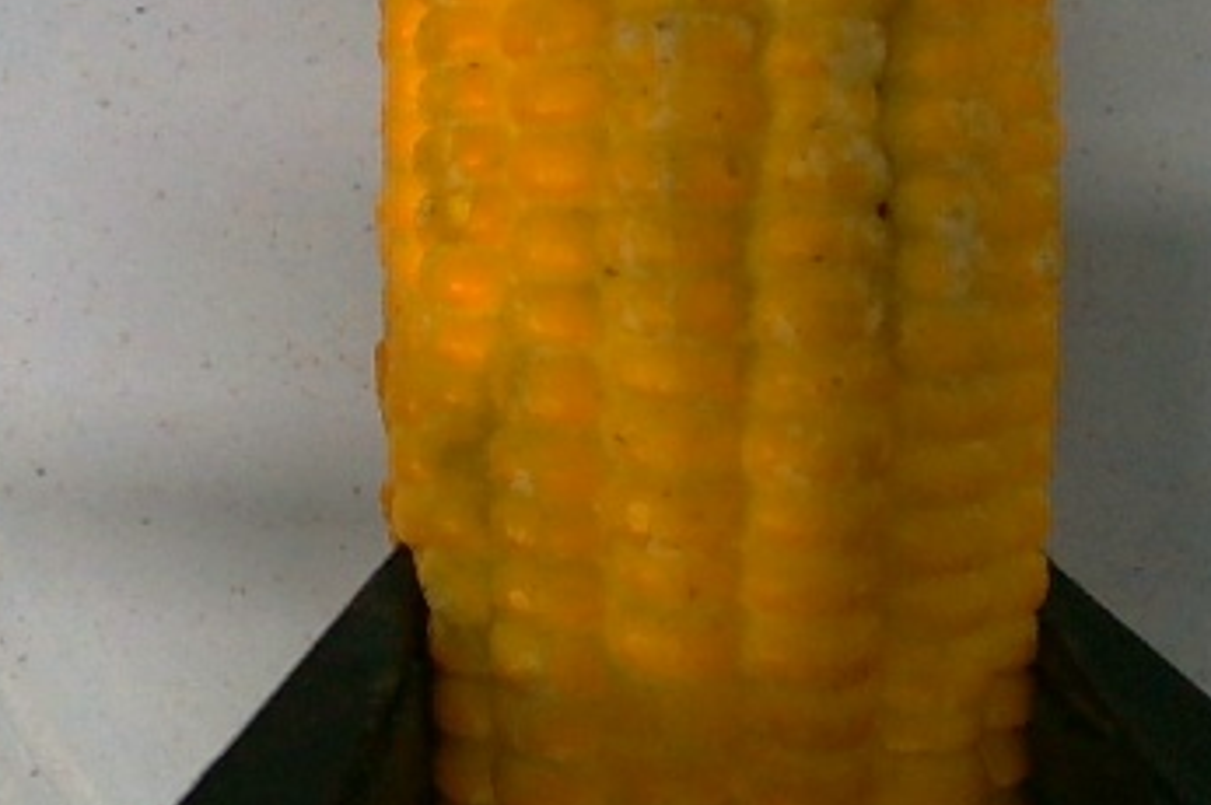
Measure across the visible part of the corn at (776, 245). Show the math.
Real size ≈ 4.2 cm
Endpoints: (383, 245), (1055, 245)
Size in the image = 1055 - 383 = 672 px
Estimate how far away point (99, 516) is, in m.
0.135
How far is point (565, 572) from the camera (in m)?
0.084
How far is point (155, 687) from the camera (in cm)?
13.6
